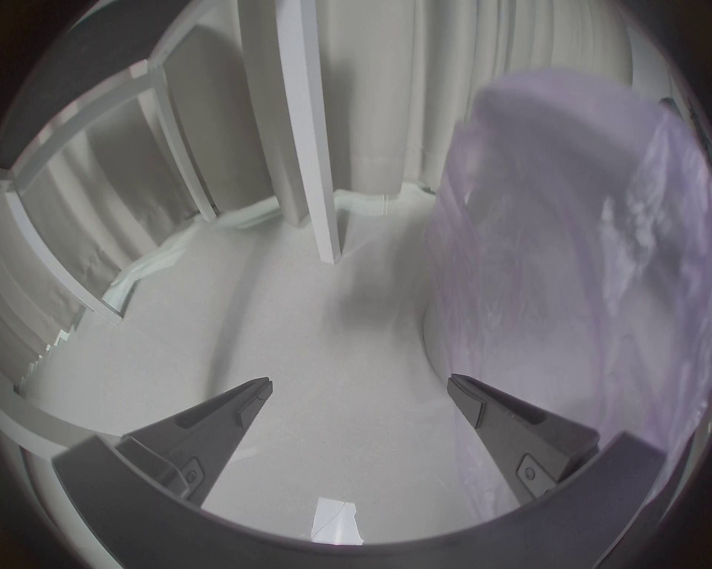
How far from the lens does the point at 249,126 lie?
264mm

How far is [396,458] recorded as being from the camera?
0.503 ft

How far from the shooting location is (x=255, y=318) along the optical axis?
0.847 feet

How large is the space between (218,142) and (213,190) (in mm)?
115

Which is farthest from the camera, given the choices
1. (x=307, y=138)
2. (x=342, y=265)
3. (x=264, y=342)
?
(x=342, y=265)

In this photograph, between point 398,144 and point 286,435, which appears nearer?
point 286,435

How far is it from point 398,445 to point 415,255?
10.68 inches

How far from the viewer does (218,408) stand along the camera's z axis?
5.3 cm

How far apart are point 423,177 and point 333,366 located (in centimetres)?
43.8

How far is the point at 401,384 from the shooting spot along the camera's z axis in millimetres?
200

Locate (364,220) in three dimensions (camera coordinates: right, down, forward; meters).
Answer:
(0.017, -0.126, 0.369)

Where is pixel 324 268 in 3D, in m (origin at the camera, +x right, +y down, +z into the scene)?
(-0.049, -0.026, 0.302)

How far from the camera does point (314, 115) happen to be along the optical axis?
0.138 m

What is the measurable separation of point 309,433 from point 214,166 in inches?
18.96

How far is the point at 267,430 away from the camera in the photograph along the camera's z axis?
176mm

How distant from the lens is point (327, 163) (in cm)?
18.7

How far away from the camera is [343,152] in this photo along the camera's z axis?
332 millimetres

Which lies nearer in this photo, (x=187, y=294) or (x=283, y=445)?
(x=283, y=445)

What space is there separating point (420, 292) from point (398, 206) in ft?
0.739

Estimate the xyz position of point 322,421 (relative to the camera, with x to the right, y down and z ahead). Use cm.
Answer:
(-3.6, 14.9, 18.1)

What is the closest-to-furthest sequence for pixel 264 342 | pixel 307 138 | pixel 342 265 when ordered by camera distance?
1. pixel 307 138
2. pixel 264 342
3. pixel 342 265

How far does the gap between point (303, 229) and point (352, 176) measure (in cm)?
15.2
